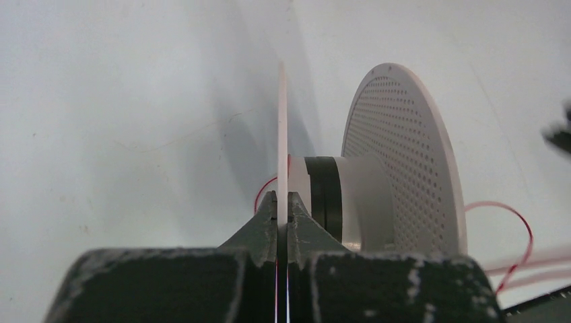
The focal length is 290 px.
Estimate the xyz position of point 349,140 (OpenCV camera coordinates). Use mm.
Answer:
(49, -17, 230)

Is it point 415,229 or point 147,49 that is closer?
point 415,229

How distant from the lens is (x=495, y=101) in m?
0.349

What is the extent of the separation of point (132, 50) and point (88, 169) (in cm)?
15.1

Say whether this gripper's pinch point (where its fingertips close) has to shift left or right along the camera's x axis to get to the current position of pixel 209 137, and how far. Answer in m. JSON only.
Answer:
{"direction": "left", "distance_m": 0.090}

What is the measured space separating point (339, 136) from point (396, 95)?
18.8 centimetres

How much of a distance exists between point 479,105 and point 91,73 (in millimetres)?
470

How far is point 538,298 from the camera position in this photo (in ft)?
1.065

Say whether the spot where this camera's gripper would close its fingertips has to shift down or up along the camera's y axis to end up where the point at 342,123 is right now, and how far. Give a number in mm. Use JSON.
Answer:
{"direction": "up", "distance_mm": 65}

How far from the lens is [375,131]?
0.181 meters

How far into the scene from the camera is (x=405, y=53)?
13.95 inches

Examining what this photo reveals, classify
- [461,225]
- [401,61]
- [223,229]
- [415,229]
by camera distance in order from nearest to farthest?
1. [461,225]
2. [415,229]
3. [223,229]
4. [401,61]

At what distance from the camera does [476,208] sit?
1.099 feet

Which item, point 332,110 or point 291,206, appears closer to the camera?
point 291,206

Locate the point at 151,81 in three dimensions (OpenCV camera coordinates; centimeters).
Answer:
(-16.4, -9.6, 34.5)

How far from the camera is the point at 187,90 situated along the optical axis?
0.345m

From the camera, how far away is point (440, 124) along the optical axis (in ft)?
0.387

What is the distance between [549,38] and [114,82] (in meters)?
0.538

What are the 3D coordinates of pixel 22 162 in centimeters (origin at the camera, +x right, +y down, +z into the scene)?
(-30.7, 0.1, 33.2)

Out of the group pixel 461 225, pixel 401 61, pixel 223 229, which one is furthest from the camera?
pixel 401 61

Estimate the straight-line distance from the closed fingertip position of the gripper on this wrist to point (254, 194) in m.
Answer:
0.189

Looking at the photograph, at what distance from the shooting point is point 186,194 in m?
0.332

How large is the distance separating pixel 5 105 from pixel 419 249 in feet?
1.496

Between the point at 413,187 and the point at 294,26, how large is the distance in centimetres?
28.9

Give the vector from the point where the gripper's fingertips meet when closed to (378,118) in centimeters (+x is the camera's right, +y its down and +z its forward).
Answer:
(5.7, -4.6, 2.8)

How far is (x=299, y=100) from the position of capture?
13.63 inches

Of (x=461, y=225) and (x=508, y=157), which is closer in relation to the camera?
(x=461, y=225)
